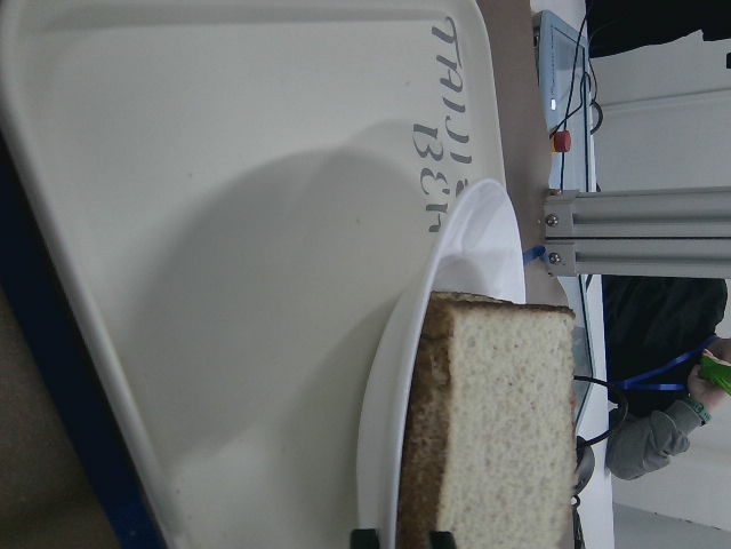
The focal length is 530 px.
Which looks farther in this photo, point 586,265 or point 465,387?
point 586,265

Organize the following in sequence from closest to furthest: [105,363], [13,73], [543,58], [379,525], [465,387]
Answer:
[13,73] → [105,363] → [379,525] → [465,387] → [543,58]

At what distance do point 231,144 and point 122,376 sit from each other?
7.7 centimetres

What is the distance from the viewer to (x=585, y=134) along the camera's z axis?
0.868 meters

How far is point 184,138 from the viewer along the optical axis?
153 mm

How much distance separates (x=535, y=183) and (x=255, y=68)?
294mm

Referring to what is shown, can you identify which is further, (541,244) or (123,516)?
(541,244)

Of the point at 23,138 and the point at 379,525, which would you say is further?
the point at 379,525

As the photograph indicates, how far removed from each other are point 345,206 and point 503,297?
110 millimetres

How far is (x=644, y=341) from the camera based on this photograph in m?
1.336

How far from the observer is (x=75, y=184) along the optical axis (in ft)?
0.421

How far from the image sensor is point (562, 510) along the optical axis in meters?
0.230

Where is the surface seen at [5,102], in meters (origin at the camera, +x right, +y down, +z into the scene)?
(-0.074, -0.036, 0.108)

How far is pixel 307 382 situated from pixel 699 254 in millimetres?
319

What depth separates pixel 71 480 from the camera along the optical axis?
0.430ft

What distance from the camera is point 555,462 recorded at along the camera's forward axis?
225mm

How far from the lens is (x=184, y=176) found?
0.154 meters

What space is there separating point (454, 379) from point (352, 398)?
0.193ft

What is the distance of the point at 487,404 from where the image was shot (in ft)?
0.639

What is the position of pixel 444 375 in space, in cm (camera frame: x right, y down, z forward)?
(2.7, 3.3, 18.0)

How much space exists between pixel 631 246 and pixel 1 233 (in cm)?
40.4

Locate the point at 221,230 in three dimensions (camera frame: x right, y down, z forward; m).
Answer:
(-0.045, -0.015, 0.165)

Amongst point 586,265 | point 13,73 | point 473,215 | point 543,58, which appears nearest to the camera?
point 13,73
